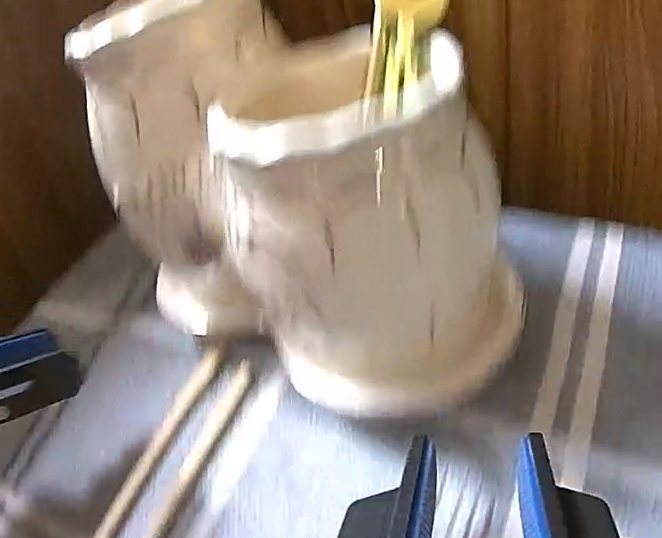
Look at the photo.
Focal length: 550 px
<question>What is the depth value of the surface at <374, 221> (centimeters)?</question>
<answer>14.6 cm</answer>
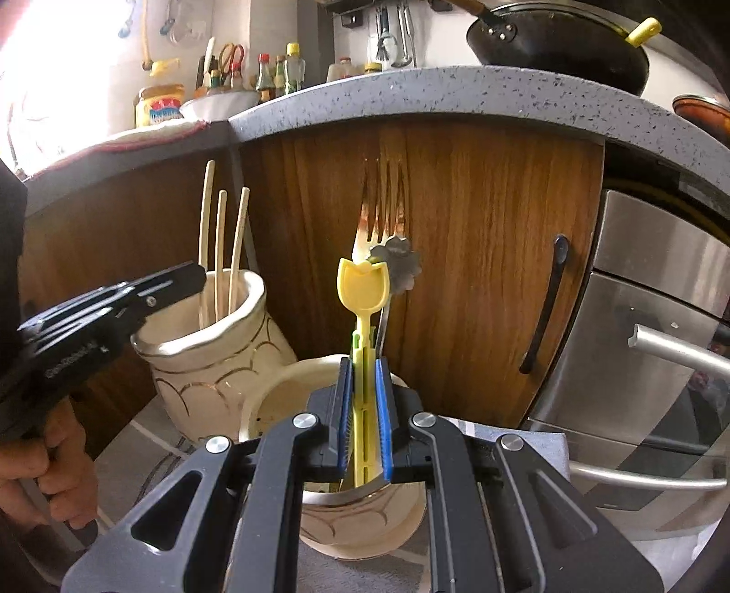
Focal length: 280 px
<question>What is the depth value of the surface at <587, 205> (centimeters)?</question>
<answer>16.9 cm</answer>
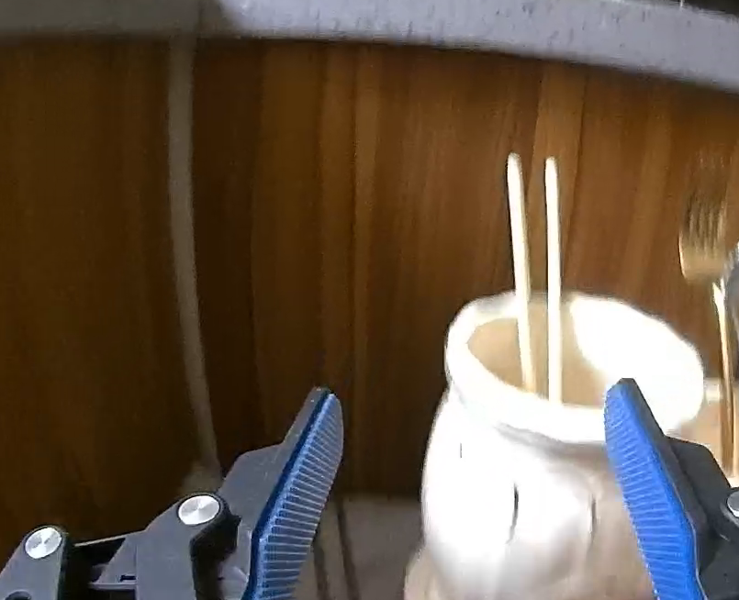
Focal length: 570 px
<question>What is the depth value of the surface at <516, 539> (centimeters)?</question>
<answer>15.6 cm</answer>
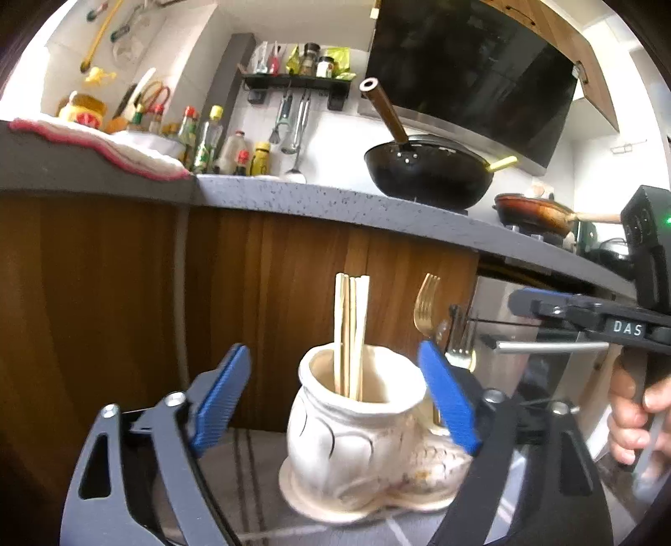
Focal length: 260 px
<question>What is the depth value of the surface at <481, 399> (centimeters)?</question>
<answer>7.4 cm</answer>
